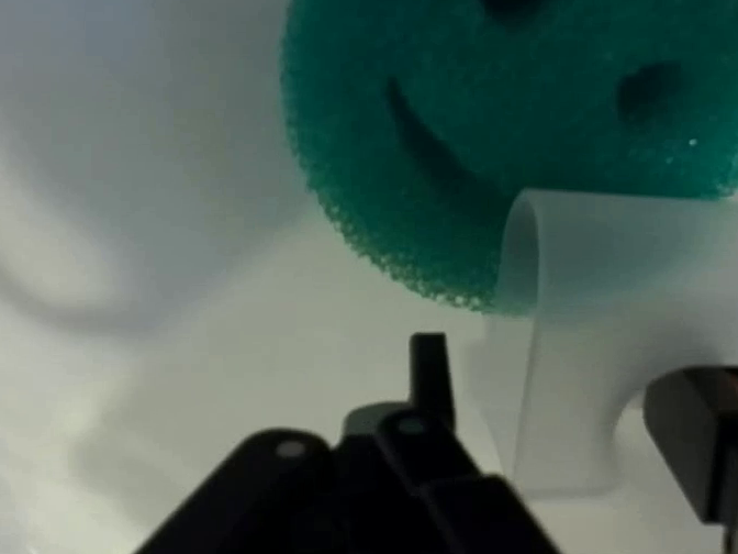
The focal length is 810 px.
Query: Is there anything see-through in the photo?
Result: Yes, there is.
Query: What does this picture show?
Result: A round green sponge with a smiley face lies on a pale surface beside a translucent curved plastic piece, with black gripper parts at the bottom and right edges.
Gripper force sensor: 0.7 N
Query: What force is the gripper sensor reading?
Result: 0.7 N
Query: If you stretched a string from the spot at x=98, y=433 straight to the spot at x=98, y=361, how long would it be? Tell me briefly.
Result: The real-world distance between the spot at x=98, y=433 and the spot at x=98, y=361 is approximately 2.4 centimeters.
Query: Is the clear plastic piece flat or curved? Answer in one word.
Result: Curved
